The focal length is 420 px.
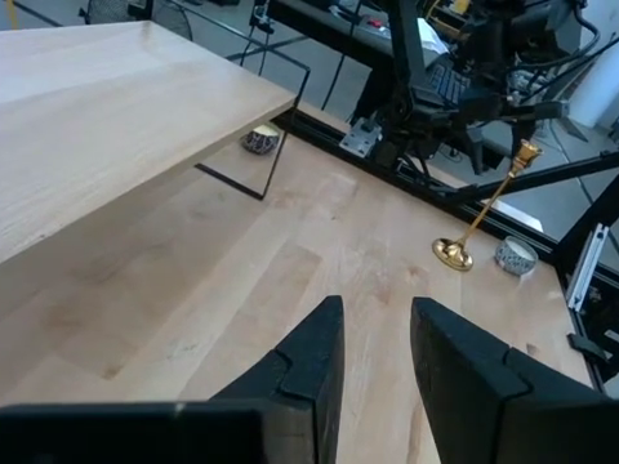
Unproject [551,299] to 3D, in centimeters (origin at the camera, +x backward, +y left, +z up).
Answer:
(-62.4, -37.7, -10.6)

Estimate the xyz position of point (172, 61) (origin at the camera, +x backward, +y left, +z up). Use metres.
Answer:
(-0.426, 0.137, 0.171)

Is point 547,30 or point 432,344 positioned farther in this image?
point 547,30

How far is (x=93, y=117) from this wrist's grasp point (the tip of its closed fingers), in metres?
0.27

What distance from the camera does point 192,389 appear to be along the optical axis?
326mm

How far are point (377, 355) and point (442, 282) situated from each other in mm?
188

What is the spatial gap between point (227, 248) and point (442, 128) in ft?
1.27

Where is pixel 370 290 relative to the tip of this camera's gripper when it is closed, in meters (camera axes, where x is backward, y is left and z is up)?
(-0.384, -0.057, -0.050)

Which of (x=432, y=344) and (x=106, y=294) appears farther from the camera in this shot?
(x=106, y=294)

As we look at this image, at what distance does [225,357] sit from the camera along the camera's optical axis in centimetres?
35.8

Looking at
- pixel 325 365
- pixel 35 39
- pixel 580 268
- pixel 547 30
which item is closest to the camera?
pixel 325 365

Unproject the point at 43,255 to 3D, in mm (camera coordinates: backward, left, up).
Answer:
(-205, 126, -11)

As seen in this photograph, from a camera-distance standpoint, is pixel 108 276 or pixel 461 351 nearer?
pixel 461 351

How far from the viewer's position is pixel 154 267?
0.41m

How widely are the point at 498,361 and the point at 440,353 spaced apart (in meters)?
0.01

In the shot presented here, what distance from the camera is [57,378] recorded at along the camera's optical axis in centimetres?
30.1

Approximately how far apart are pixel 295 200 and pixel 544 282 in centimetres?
42.8

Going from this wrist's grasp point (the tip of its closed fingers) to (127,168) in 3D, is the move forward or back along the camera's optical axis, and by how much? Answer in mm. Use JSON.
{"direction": "forward", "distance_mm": 160}

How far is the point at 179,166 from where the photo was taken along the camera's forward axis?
0.30 meters

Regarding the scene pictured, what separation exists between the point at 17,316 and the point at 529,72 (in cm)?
61.7

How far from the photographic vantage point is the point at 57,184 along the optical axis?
9.25 inches

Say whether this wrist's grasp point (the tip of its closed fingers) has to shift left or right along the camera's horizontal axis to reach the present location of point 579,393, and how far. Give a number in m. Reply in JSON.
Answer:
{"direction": "right", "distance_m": 0.021}

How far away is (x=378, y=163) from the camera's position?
0.73m

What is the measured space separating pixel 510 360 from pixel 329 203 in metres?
0.55

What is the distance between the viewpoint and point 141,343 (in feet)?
1.12

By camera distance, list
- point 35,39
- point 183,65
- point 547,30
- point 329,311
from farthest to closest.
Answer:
point 547,30 > point 183,65 > point 35,39 > point 329,311

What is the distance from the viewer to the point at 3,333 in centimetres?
31.3
